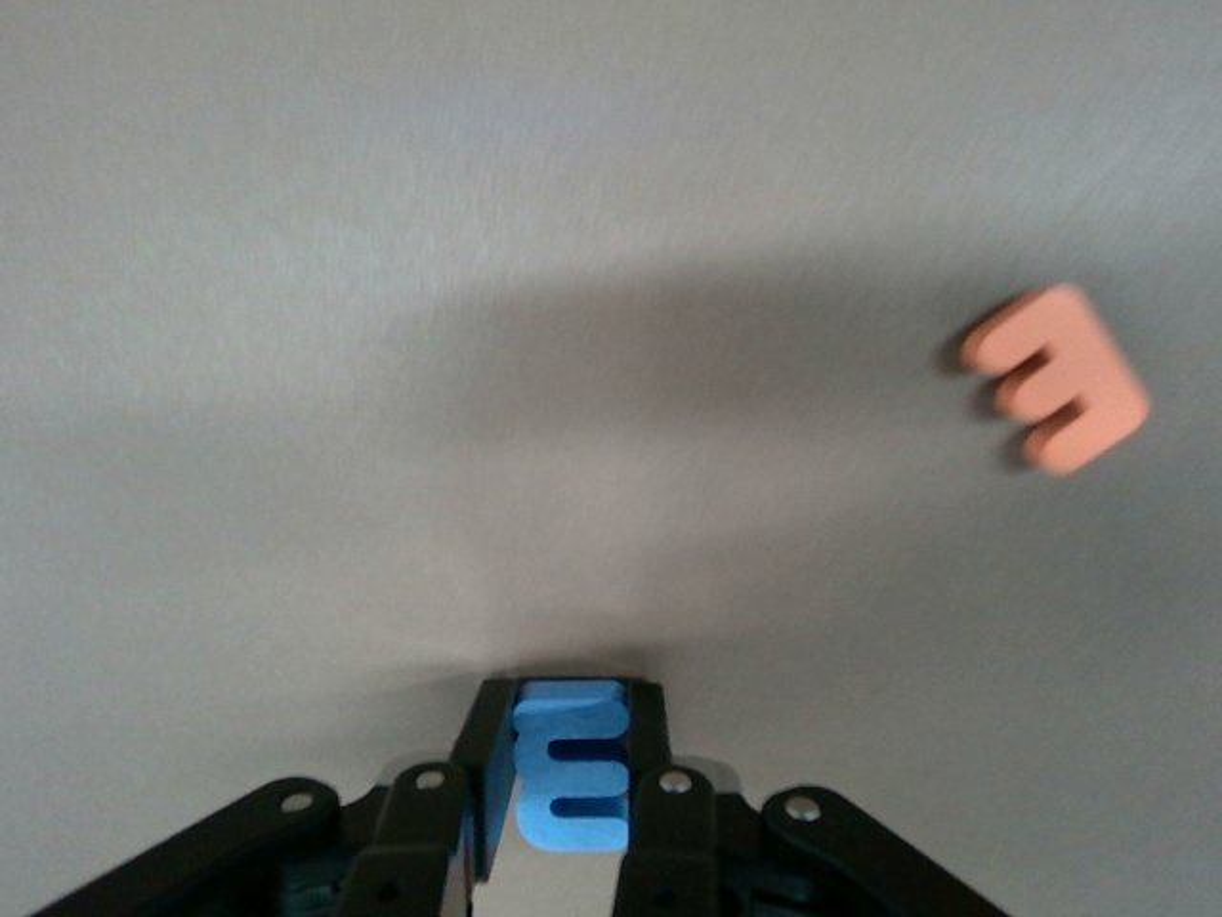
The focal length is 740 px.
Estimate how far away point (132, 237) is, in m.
0.14
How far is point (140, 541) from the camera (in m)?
0.16
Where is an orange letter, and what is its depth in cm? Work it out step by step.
Position in the image: (1056, 375)
Opposite edges: (1007, 304), (1102, 451)
Span in pixels = sqrt((1102 - 1007)**2 + (451 - 304)**2) = 175 px
Actual span ~ 3.3 cm
Depth = focal length * actual span / span in pixels = 740 * 3.3 / 175 = 14.0 cm
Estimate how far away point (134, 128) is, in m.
0.14
